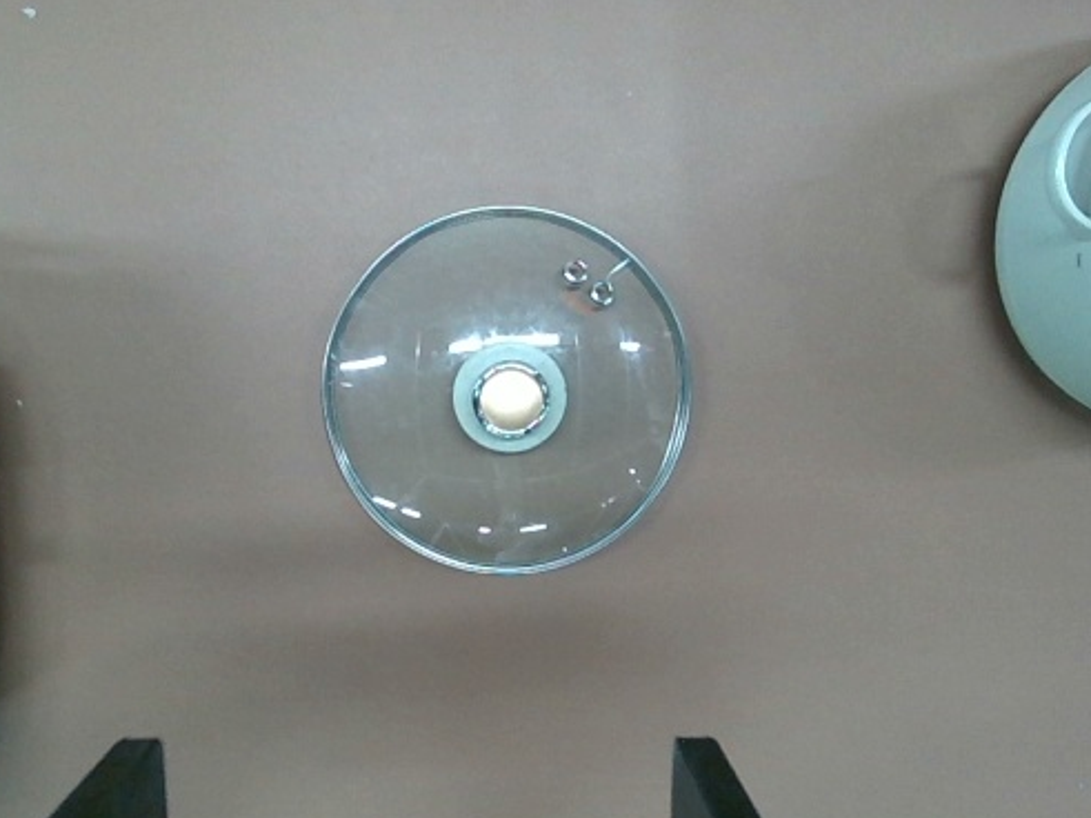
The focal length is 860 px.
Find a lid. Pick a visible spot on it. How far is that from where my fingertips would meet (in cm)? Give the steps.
Where the fingertips would meet: pixel (421, 757), depth ~ 16.4 cm
Lid: pixel (505, 387), depth ~ 52.7 cm
Forward = object depth - fingertip depth = 52.7 - 16.4 = 36.3 cm
Right of the fingertips ~ 2.8 cm
Down from the fingertips ~ -8.9 cm
Total distance = sqrt(forward**2 + right**2 + down**2) = sqrt(36.3**2 + 2.8**2 + (-8.9)**2) = 37.5 cm
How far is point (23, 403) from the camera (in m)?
0.561
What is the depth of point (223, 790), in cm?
59.4
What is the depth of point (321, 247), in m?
0.552
